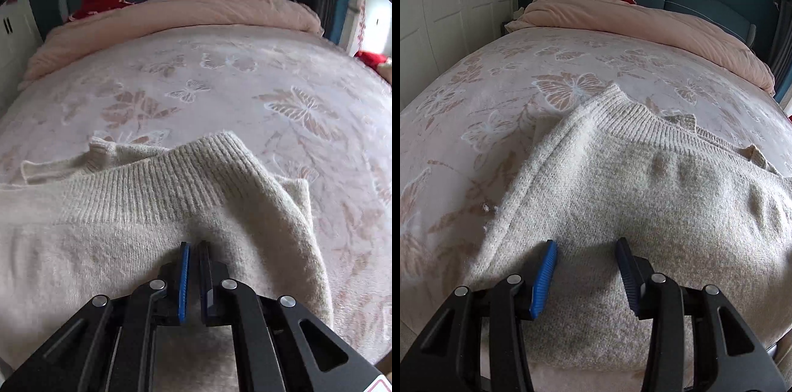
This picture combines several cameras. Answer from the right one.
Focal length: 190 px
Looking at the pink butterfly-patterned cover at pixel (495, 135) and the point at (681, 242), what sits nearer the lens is the point at (681, 242).
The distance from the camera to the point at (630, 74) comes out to 0.316m.
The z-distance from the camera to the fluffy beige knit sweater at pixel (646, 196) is 0.141m.
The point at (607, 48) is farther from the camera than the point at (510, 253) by 0.307m.
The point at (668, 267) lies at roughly 0.116m from the camera.
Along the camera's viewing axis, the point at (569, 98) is 0.241m out.
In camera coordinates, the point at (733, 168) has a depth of 0.165m.
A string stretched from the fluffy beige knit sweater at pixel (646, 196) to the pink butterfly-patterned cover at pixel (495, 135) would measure 0.176m.
